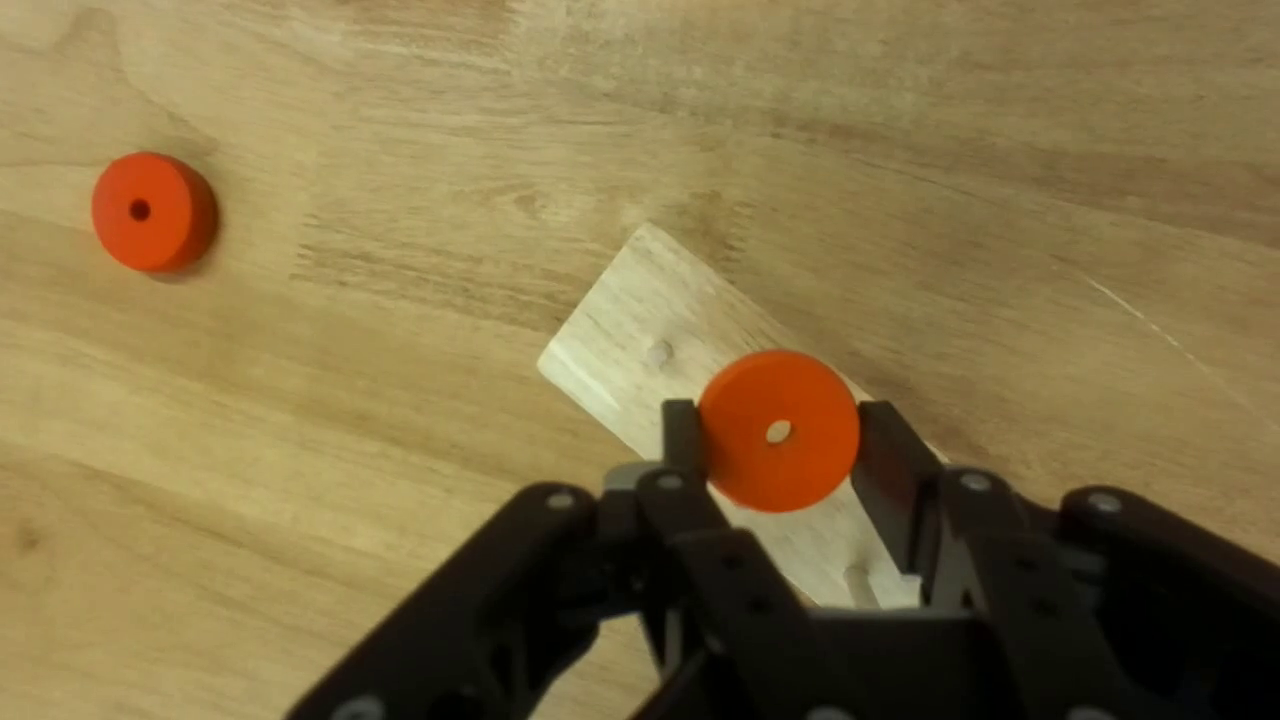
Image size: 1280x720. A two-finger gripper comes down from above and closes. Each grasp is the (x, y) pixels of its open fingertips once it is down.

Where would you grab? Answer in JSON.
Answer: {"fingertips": [[150, 306], [175, 122]]}

